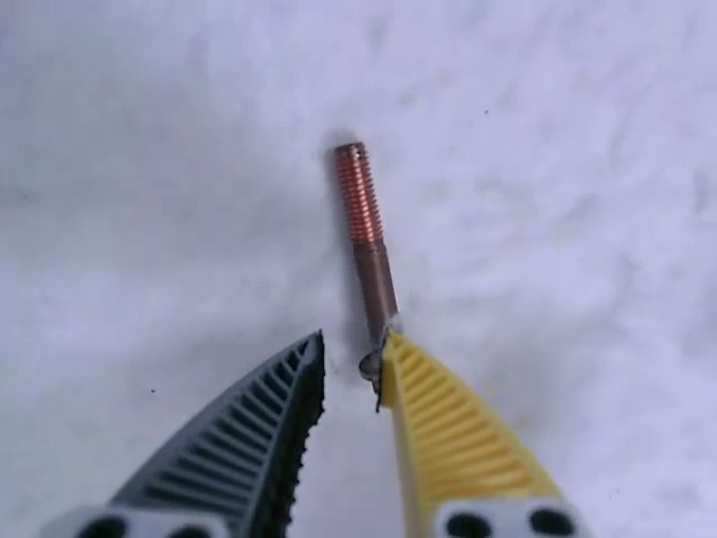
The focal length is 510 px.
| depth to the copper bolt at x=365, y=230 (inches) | 5.3 |
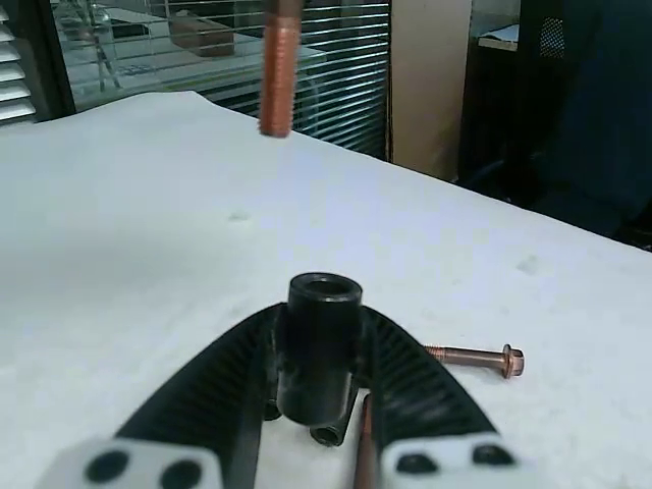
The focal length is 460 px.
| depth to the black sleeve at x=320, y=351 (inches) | 4.7 |
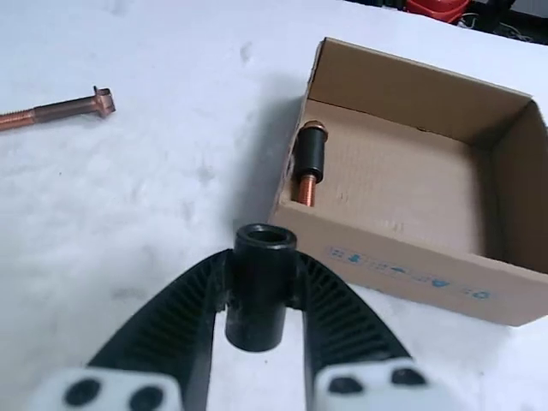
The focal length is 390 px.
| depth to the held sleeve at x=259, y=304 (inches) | 4.7 |
